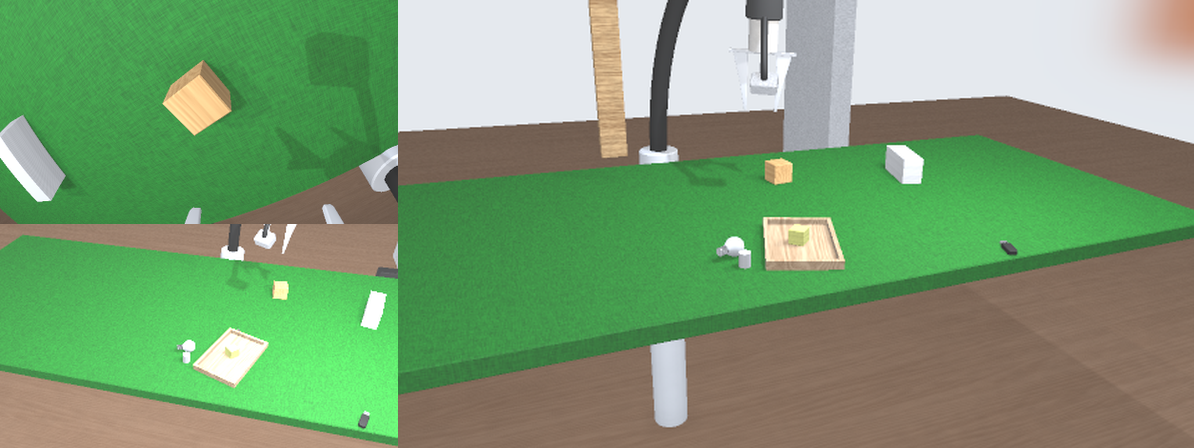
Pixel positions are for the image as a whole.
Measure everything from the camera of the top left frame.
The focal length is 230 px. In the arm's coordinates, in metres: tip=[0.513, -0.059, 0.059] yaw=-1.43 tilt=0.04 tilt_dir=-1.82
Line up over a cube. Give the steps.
Cube: at (198, 98)
Going straight down, the gripper lands at: (239, 80)
Offset right in the picture ≈ -0.038 m
Offset up in the picture ≈ 0.001 m
Picture right, in the arm's axes = (cos(yaw), sin(yaw)) = (cos(-1.43), sin(-1.43)) = (0.140, -0.990)
Picture up, in the arm's axes = (-sin(yaw), cos(yaw)) = (0.990, 0.140)
Move = offset right × picture right + offset up × picture up = -0.038 × (0.140, -0.990) + 0.001 × (0.990, 0.140) = (-0.004, 0.038) m
Target = tip + move = (0.513, -0.059) + (-0.004, 0.038) = (0.509, -0.021) m
Length of the move = √((-0.004)² + 0.038²) = 0.038 m
Already lined up (within 0.02 m)? 0.038 ≥ 0.02, so no
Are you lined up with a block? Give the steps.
Block: at (28, 159)
Going straight down, the gripper lands at: (239, 80)
Offset right in the picture ≈ -0.292 m
Offset up in the picture ≈ -0.086 m
Picture right, in the arm's axes = (cos(yaw), sin(yaw)) = (cos(-1.43), sin(-1.43)) = (0.140, -0.990)
Picture up, in the arm's axes = (-sin(yaw), cos(yaw)) = (0.990, 0.140)
Move = offset right × picture right + offset up × picture up = -0.292 × (0.140, -0.990) + (-0.086) × (0.990, 0.140) = (-0.126, 0.277) m
Target = tip + move = (0.513, -0.059) + (-0.126, 0.277) = (0.387, 0.218) m
Length of the move = √((-0.126)² + 0.277²) = 0.304 m
Lined up (within 0.02 m)? 0.304 ≥ 0.02, so no
